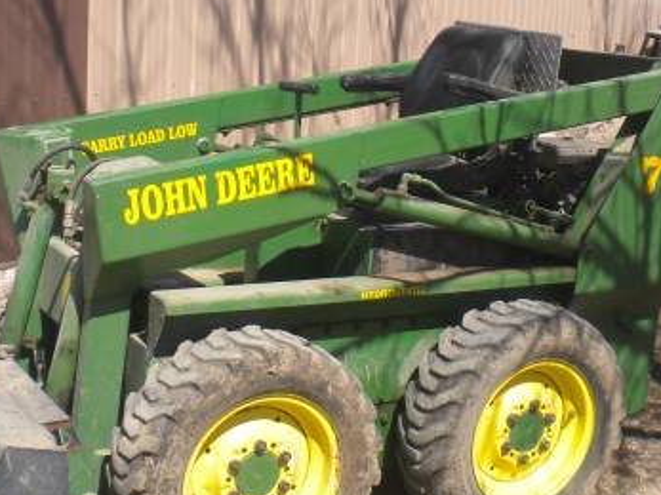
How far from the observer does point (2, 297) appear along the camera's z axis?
22.0 ft

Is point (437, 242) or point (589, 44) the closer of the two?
point (437, 242)

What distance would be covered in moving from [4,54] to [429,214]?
362 centimetres

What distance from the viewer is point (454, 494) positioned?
4.15m

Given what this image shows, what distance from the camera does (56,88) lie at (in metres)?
7.44

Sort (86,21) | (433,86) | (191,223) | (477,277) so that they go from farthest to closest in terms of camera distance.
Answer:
(86,21), (433,86), (477,277), (191,223)

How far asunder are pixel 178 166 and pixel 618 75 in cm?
244

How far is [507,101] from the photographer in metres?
4.31

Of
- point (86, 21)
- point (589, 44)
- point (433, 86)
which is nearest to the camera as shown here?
point (433, 86)

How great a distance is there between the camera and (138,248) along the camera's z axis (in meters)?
3.59

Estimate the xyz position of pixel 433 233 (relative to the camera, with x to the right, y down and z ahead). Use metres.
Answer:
(0.37, -0.05, 4.64)

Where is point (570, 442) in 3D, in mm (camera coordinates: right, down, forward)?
(839, 684, 4546)

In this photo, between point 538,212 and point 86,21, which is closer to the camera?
point 538,212

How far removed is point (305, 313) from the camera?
402 cm

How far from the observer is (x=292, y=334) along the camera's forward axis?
13.1 feet

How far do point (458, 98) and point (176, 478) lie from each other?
2297mm

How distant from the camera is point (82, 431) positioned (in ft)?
12.5

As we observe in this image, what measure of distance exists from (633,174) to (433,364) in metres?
1.12

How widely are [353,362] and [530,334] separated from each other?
58 cm

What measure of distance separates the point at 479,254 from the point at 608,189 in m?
0.52

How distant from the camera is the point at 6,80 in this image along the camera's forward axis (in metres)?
7.07

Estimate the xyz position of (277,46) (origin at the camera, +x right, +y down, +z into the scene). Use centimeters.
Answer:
(-40, -150, 956)
